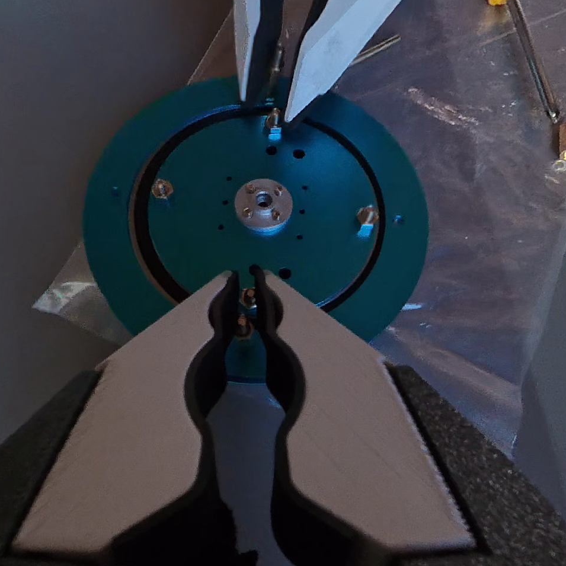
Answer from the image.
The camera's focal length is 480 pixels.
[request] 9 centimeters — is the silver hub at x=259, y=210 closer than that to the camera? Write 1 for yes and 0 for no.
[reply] 0
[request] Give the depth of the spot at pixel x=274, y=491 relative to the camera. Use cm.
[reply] 7.4 centimeters or so.
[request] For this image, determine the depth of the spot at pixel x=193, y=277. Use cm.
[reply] I'd say 15.9 centimeters.
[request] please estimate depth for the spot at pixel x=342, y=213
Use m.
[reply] About 0.173 meters.
